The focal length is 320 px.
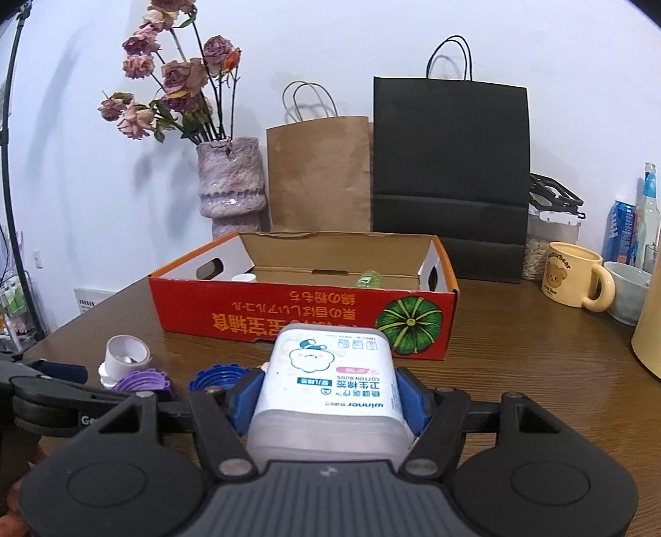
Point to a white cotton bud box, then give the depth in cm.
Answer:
(329,376), 11.9 cm

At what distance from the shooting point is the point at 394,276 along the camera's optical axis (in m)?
0.484

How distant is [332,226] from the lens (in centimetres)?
55.7

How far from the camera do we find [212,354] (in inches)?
11.64

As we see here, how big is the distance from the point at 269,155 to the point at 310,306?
0.415m

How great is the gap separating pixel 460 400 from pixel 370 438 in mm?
32

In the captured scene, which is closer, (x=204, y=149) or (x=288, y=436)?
(x=288, y=436)

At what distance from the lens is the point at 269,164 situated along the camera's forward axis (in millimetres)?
593

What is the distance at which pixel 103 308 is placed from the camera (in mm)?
414

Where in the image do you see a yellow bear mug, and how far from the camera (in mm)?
(571,282), 357 mm

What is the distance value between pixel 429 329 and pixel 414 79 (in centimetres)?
39.3

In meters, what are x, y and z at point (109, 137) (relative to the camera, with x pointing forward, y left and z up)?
(0.719, 0.659, 0.417)

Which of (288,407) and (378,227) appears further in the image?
(378,227)

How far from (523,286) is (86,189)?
4.025ft

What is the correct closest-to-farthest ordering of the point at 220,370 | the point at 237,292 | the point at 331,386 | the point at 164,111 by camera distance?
the point at 331,386, the point at 220,370, the point at 237,292, the point at 164,111

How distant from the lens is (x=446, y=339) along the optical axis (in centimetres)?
26.3

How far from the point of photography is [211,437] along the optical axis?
63 mm

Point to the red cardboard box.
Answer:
[286,320]

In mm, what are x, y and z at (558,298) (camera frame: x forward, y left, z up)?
(376, -336, -36)

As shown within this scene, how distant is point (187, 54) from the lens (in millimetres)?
582
